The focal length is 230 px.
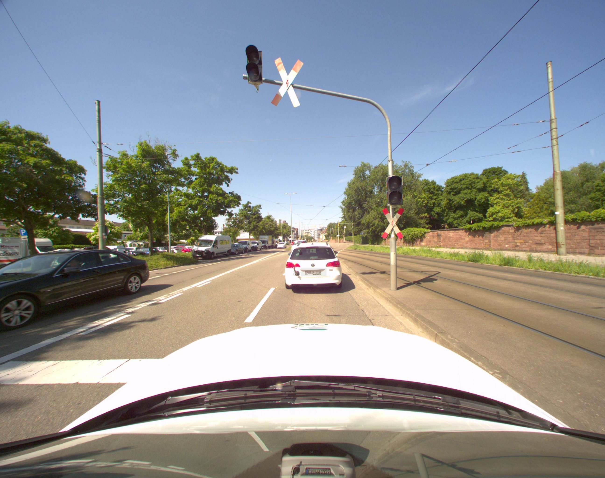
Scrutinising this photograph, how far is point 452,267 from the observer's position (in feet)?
34.2

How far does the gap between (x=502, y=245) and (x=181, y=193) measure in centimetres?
3054

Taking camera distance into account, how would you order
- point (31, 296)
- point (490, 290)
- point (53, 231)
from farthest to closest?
point (53, 231) → point (490, 290) → point (31, 296)

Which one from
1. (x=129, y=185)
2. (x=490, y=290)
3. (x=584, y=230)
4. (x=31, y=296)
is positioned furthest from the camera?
(x=129, y=185)

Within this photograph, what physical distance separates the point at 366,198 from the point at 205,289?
46.7m

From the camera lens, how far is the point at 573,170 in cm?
5753

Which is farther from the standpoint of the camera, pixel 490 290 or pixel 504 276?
pixel 504 276

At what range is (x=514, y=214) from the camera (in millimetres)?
56905

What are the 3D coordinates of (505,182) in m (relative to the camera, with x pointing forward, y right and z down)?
(60.83, 53.34, -14.50)

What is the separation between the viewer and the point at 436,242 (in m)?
26.0

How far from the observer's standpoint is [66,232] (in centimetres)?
3377

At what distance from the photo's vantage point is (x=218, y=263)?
59.2 ft

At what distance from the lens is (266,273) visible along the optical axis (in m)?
11.1

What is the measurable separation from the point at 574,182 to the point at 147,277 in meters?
82.8

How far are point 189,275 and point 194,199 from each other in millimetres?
18394

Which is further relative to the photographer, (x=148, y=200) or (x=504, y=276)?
(x=148, y=200)

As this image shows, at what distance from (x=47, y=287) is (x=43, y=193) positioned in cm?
1961

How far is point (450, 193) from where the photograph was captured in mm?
72568

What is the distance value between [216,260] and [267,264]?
9.62 metres

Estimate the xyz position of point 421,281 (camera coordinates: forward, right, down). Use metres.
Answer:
(7.23, 3.66, 1.38)

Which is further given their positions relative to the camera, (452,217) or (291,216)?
(452,217)

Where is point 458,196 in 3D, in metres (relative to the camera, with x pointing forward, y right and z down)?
(69.05, 46.28, -12.40)

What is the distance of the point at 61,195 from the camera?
54.9 ft
